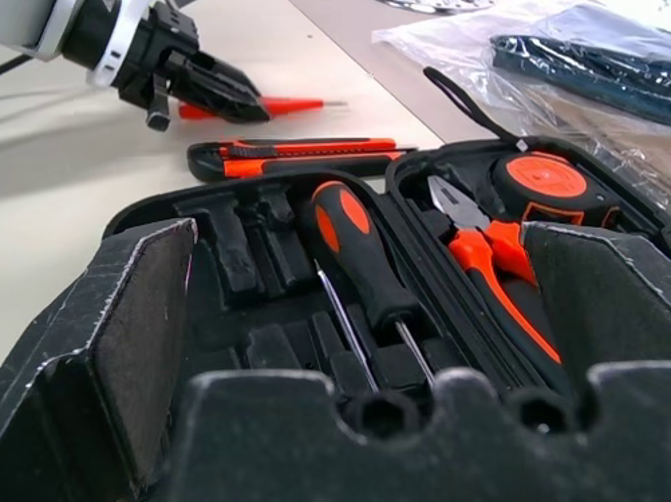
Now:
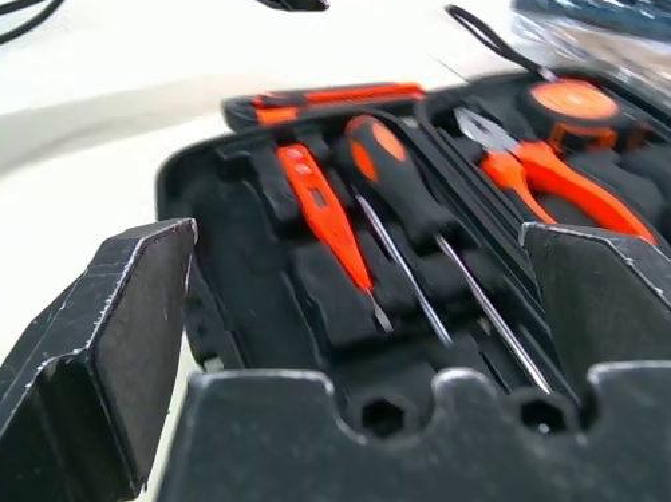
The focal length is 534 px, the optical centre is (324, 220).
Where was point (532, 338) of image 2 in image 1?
hidden
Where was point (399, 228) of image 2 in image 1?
[360, 310]
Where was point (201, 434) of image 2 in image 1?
on the gripper
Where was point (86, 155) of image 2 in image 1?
[35, 195]
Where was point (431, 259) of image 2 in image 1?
[390, 350]
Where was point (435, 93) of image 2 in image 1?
[408, 156]
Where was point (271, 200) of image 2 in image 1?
[226, 267]
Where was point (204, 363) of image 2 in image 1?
hidden
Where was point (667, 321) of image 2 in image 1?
on the gripper
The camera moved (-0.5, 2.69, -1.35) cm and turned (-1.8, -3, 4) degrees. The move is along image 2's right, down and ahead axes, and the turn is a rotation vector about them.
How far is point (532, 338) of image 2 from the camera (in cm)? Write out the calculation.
In image 1: hidden, so can't triangulate
Estimated depth ~ 21.2 cm
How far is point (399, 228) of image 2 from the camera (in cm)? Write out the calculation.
In image 1: (360, 310)
Lens distortion: small
With the camera's turn undone = (360, 310) rotated by (1.8, 3, -4) degrees = (394, 290)
Disparity in y = 290 - 228 = 62 px
Pixels from centre = 290 - 220 = 70 px
Depth = (focal length * move down - pixels from centre * move ahead) / disparity = (534 * 2.69 - 70 * (-1.35)) / 62 = (1436.46 - (-94.5)) / 62 = 1530.96 / 62 = 24.7 cm
